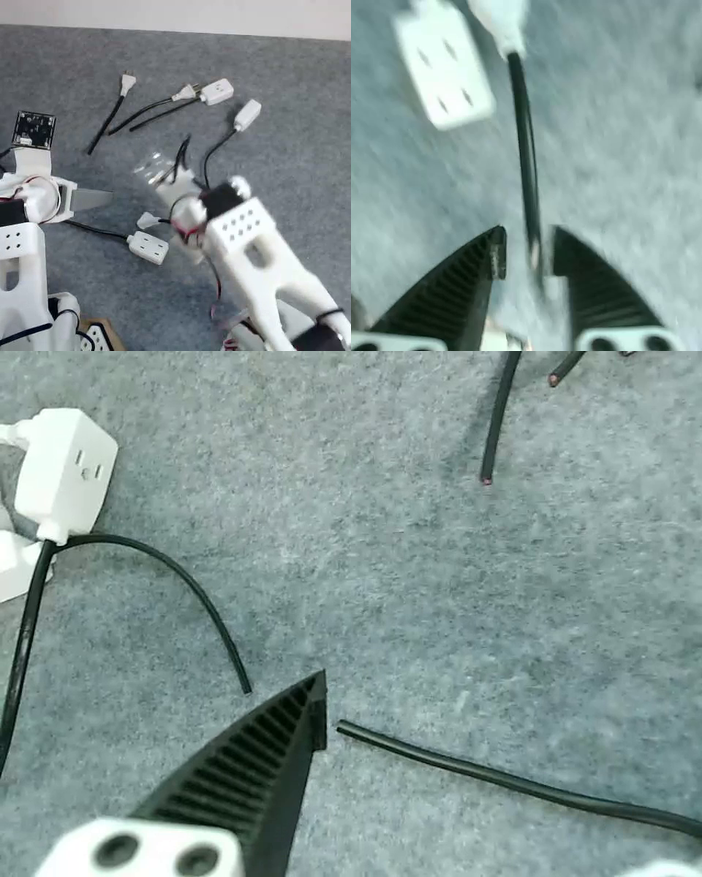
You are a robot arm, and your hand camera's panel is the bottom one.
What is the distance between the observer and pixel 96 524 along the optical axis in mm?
229

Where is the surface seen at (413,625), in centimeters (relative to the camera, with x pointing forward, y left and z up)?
(19.4, -2.5, -0.4)

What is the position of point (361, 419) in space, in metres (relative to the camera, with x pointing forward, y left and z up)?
(0.210, -0.005, 0.083)

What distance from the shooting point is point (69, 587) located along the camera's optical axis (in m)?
0.227

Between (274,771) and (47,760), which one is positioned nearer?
(274,771)

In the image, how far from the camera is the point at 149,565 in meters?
0.221

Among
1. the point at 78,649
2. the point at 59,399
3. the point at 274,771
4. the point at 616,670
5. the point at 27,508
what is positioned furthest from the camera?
the point at 59,399

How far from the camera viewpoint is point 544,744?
179mm

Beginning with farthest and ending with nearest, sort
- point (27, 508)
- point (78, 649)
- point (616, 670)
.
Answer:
point (78, 649)
point (27, 508)
point (616, 670)

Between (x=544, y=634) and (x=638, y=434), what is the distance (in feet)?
0.275

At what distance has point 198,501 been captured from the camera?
0.722 ft

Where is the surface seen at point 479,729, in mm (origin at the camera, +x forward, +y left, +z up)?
(184, -48, -43)

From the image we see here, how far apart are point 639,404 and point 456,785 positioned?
0.525ft

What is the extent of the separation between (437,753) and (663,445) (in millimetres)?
142

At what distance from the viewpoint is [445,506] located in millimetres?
198

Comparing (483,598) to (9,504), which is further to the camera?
(9,504)

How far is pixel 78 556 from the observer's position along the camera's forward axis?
22.8 centimetres

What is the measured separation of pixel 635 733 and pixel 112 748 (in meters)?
0.205

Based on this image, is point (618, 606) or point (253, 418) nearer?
point (618, 606)

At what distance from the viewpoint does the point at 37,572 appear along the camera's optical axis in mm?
204

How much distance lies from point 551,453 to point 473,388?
0.137 feet

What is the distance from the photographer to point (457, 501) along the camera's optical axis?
0.197 m

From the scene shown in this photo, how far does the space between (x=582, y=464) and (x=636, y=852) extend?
14.1cm
